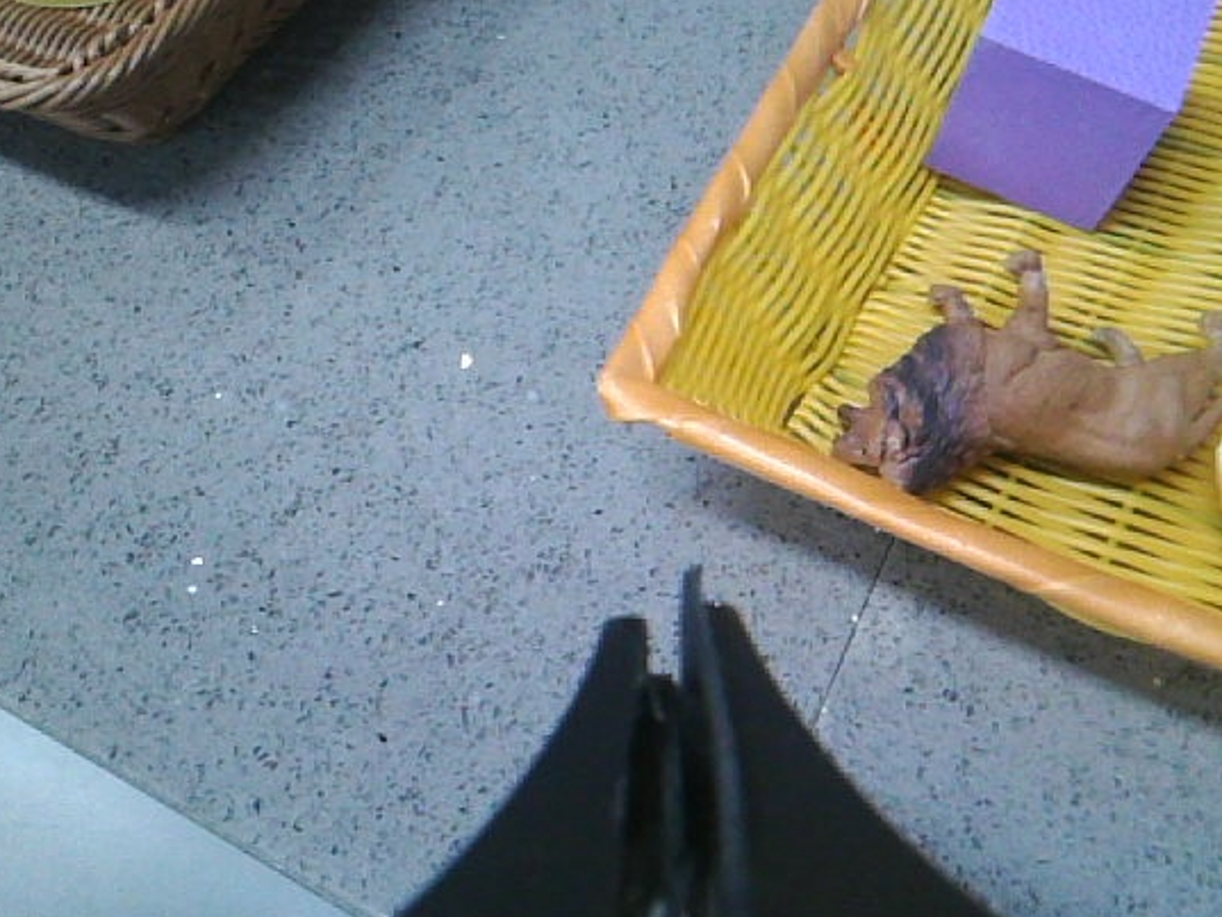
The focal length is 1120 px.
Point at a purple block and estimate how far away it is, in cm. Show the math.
Location: (1077, 76)
Edge pixels: (982, 33), (1175, 115)
Size in pixels = √((1175 − 982)² + (115 − 33)²) = 210 px
Real size ≈ 5.8 cm
Distance = focal length × real size / size in pixels = 1120 × 5.8 / 210 = 30.9 cm
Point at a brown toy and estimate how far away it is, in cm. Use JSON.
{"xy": [981, 390], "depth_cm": 29.8}
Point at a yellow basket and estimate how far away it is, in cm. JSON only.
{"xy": [808, 253], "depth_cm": 33.2}
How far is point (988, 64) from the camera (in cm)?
33.0
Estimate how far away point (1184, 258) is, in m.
0.360
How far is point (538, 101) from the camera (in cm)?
42.6
